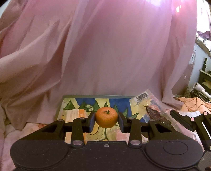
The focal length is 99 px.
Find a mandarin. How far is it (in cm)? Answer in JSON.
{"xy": [106, 117], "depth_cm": 13.8}
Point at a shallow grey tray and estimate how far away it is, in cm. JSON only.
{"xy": [60, 105], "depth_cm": 29.9}
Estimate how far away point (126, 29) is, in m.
0.332
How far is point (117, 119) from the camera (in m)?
0.143
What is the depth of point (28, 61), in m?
0.174
